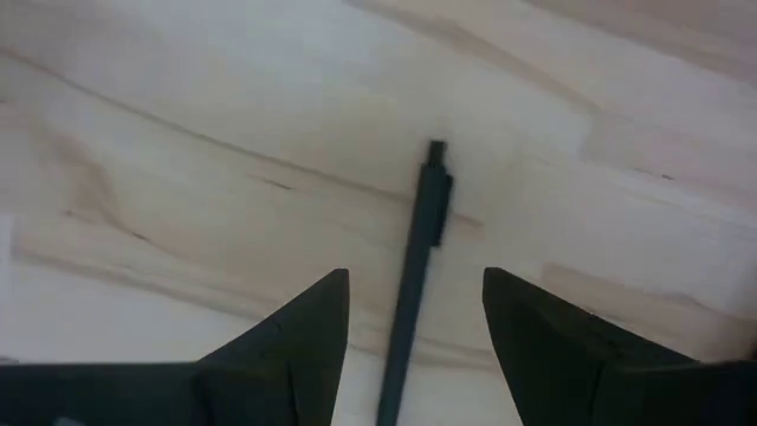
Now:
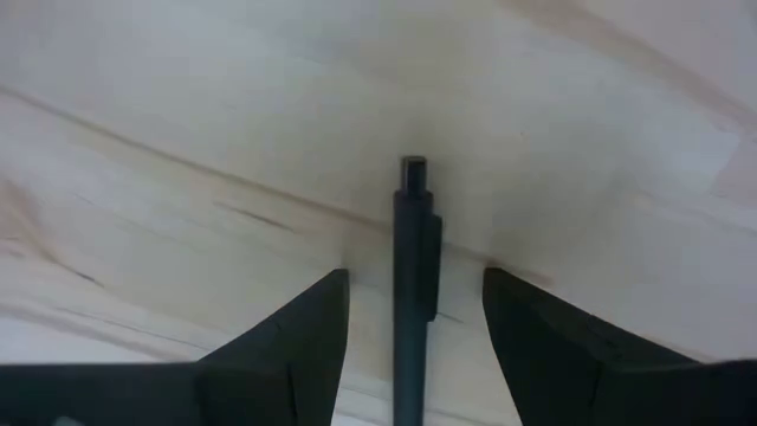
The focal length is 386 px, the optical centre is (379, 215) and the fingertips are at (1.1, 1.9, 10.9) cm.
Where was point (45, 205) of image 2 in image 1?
[116, 180]
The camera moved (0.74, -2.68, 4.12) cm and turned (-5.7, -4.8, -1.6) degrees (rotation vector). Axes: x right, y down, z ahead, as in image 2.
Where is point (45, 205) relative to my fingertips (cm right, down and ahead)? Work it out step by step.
In image 1: (116, 180)
Lens distortion: small
Without the rotation = (116, 180) rotated by (5.7, 4.8, 1.6) degrees = (159, 137)
Disparity in x = 159 - 45 = 114 px
Pixels from centre = 159 - 379 = -220 px
Depth = (focal length * move right - pixels from centre * move ahead) / disparity = (386 * 0.74 - (-220) * 4.12) / 114 = (285.64 - (-906.4)) / 114 = 1192.04 / 114 = 10.5 cm
Right of the camera = (x - centre x) * depth / focal length = (45 - 379) * 10.5 / 386 = -9.1 cm
Down from the camera = (y - centre y) * depth / focal length = (205 - 215) * 10.5 / 386 = -0.3 cm
Offset = (right, down, depth) - fingertips = (-9.1, -0.3, 10.5) - (1.1, 1.9, 10.9) = (-10.2, -2.2, -0.4) cm
If I closed now, would that point be between the fingertips? no
